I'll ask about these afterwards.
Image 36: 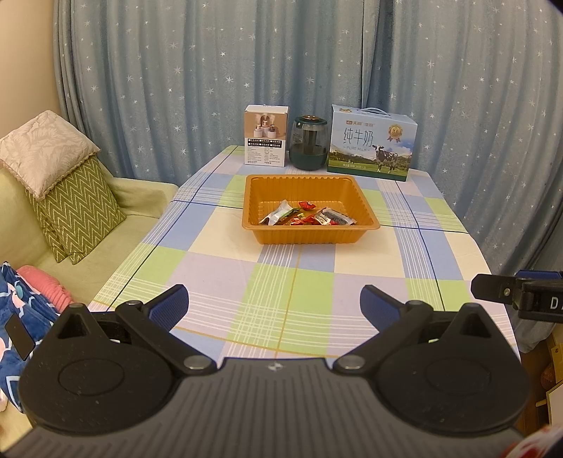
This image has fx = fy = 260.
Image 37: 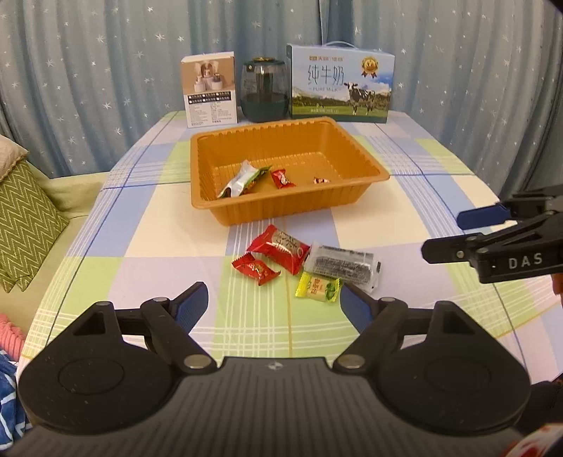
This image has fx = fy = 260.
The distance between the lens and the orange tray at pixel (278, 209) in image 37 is 36 cm.
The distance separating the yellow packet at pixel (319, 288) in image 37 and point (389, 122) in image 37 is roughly 61 cm.
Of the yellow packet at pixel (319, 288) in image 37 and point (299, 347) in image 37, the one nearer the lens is point (299, 347) in image 37.
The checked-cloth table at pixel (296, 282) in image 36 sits 46 cm from the camera.
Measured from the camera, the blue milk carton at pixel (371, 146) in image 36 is 76 cm away.
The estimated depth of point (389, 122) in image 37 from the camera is 68 cm.
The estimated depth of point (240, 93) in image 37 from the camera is 65 cm.
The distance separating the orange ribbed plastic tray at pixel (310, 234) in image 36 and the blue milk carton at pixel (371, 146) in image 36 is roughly 43 cm.
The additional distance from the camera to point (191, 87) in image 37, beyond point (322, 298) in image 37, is 29 cm.
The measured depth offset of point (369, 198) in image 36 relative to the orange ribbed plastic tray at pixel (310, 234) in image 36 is 19 cm.
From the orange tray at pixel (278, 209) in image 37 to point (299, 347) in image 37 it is 19 cm.
